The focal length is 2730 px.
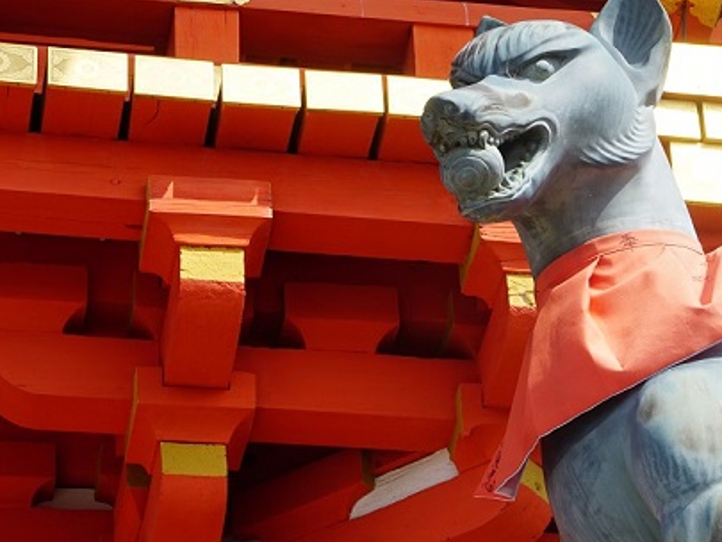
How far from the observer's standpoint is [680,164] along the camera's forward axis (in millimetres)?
6281

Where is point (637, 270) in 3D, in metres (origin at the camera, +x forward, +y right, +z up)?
(4.23, 0.43, 0.00)

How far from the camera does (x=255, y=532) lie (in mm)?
7058

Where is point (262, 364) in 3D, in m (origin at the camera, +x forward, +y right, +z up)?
(6.60, -0.24, -0.23)

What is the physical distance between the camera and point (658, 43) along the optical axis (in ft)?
14.7

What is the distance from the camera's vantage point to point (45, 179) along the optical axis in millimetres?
6238

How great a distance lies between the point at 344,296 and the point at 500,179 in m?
2.67

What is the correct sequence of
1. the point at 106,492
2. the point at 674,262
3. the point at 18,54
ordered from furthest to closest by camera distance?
the point at 106,492, the point at 18,54, the point at 674,262

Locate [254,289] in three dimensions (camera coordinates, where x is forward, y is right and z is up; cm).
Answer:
(681, -27, -5)

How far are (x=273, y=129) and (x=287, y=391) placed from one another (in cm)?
68

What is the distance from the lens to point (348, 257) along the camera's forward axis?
690cm

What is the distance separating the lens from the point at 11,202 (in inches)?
246

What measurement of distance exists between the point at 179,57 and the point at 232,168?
284 mm

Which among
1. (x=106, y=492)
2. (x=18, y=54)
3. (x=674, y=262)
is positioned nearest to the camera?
(x=674, y=262)

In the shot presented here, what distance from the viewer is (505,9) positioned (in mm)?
6583

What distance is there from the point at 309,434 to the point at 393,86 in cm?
93

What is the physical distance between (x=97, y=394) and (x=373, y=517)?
84 cm

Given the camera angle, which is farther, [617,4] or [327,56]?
[327,56]

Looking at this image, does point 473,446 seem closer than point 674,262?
No

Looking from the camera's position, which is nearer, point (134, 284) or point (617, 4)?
point (617, 4)

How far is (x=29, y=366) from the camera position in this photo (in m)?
6.49

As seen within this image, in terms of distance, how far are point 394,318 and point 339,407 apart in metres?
0.29

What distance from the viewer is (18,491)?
284 inches
